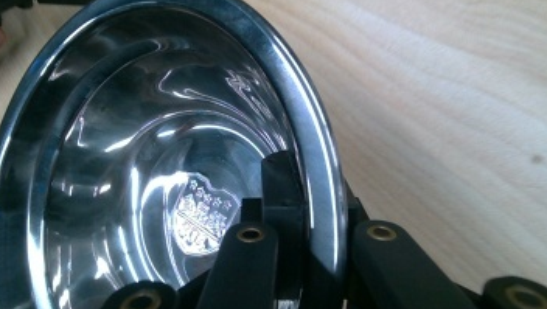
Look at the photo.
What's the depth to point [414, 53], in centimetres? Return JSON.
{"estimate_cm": 16.8}
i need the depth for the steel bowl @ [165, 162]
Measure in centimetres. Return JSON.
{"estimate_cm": 17.4}
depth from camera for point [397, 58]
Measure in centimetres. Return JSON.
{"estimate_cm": 17.0}
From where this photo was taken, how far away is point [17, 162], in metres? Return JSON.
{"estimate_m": 0.163}
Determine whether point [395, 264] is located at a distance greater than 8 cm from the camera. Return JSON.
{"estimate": false}
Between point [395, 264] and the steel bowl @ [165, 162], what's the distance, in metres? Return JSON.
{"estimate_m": 0.136}
